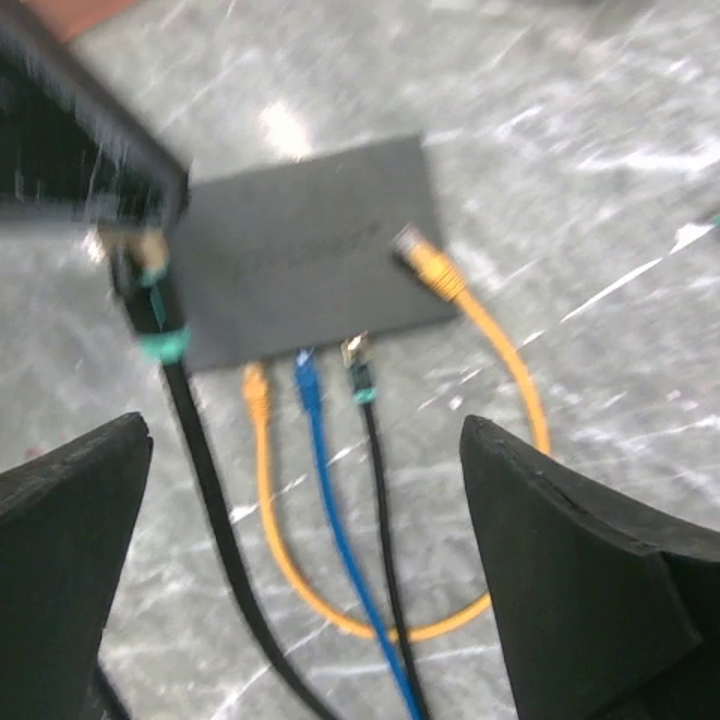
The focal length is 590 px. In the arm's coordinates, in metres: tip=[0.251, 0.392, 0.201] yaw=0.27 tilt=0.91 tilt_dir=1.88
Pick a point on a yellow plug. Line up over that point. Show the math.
Yellow plug: at (429, 263)
Going straight down, the gripper lands at: (336, 402)
Error right in the image: about 0.047 m
Error up in the image: about 0.070 m
Image right, in the arm's axes = (cos(yaw), sin(yaw)) = (cos(0.27), sin(0.27)) = (0.964, 0.267)
Image up, in the arm's axes = (-sin(yaw), cos(yaw)) = (-0.267, 0.964)
Move = error right * image right + error up * image up = 0.047 * (0.964, 0.267) + 0.070 * (-0.267, 0.964) = (0.027, 0.080) m
Goal = tip + move = (0.251, 0.392) + (0.027, 0.080) = (0.278, 0.472) m
Length of the move = sqrt(0.027^2 + 0.080^2) = 0.084 m
Lined up to begin with (within 0.02 m)? 0.084 >= 0.02, so no
